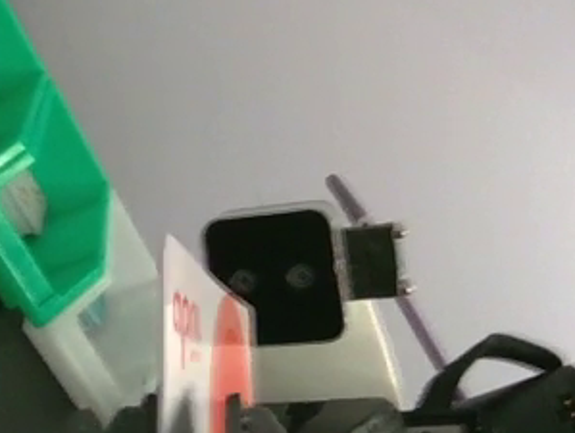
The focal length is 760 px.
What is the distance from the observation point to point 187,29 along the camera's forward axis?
861 mm

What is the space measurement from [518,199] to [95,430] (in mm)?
470

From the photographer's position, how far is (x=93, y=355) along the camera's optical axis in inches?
22.90

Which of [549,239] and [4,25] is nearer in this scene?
[4,25]

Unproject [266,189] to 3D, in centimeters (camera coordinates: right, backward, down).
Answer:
(-2.5, -82.2, -2.9)

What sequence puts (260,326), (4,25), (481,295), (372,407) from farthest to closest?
1. (481,295)
2. (4,25)
3. (260,326)
4. (372,407)

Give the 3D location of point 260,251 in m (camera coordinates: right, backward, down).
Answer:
(-0.009, -0.233, 0.011)

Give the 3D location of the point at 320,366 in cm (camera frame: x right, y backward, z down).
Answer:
(0.9, -23.4, 4.5)

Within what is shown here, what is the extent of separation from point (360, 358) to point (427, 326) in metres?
0.569

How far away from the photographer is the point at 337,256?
0.758 feet

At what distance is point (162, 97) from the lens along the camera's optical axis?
0.851m

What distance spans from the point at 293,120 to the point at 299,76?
5.1cm

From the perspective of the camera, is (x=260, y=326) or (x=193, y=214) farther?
(x=193, y=214)

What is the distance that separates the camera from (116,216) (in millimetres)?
696

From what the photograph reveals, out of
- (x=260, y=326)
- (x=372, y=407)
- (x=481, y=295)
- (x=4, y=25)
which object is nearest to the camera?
(x=372, y=407)

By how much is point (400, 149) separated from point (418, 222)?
7.9cm

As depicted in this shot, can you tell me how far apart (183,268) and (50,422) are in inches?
20.41

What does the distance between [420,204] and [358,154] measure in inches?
3.23

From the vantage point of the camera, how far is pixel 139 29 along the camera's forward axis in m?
0.868

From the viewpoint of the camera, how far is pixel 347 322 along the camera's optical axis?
233 mm

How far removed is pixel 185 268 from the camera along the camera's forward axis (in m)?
0.098

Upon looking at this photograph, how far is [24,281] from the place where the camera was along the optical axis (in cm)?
52.7
